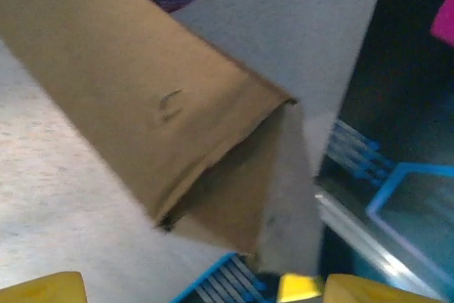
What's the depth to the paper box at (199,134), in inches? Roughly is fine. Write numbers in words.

four inches

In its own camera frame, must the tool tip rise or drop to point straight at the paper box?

up

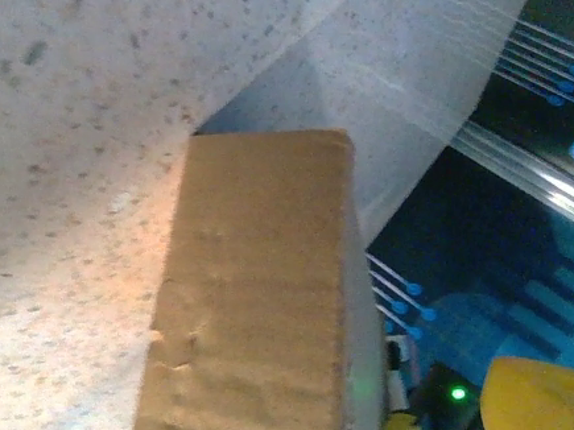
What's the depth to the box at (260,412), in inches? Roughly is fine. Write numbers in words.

five inches

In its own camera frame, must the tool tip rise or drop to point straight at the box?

down

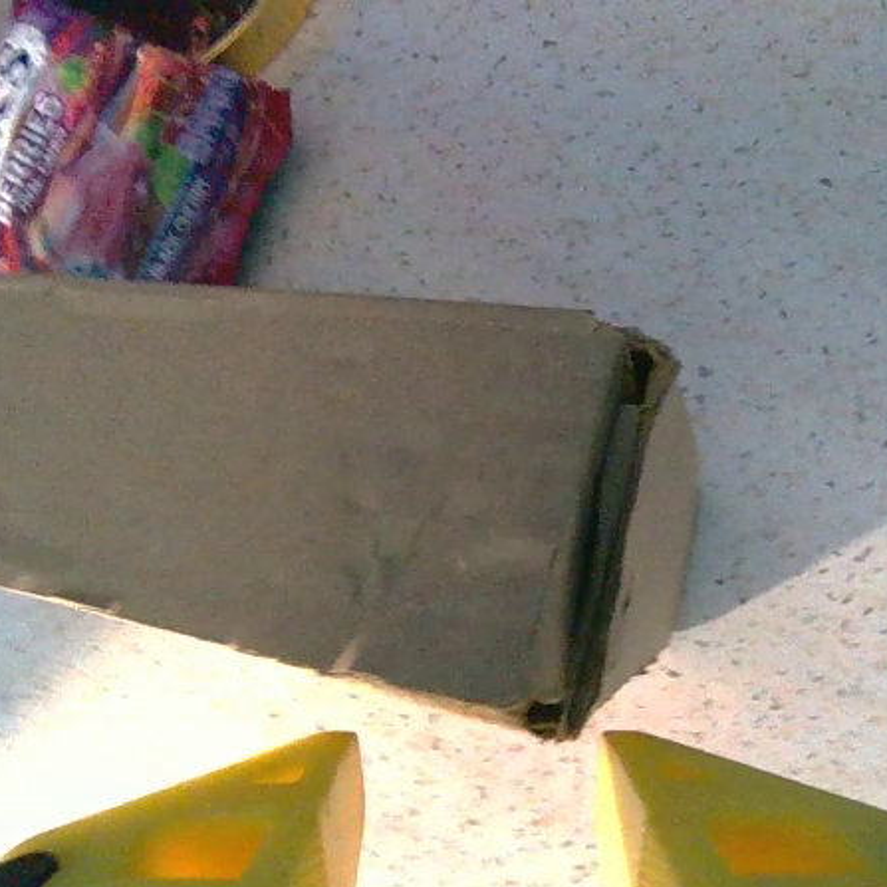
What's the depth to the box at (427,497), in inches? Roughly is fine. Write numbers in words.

four inches

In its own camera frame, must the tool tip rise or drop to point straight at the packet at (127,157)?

up

